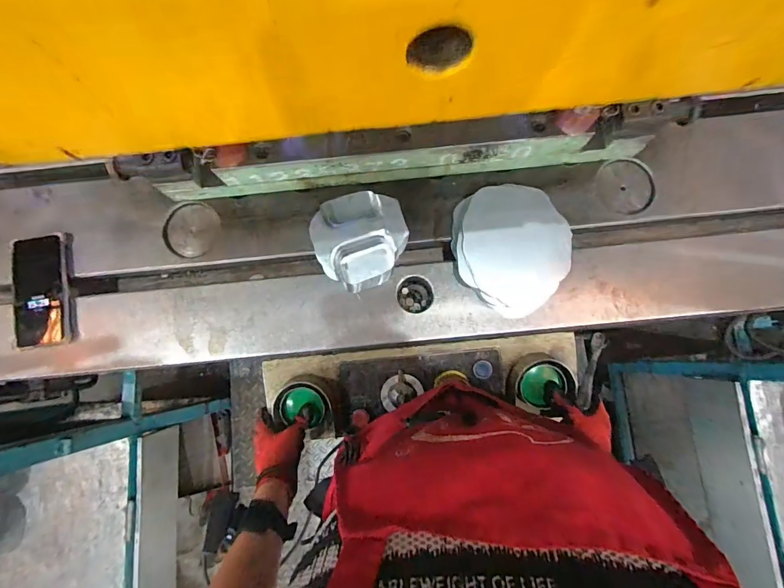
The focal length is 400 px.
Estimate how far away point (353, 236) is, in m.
0.484
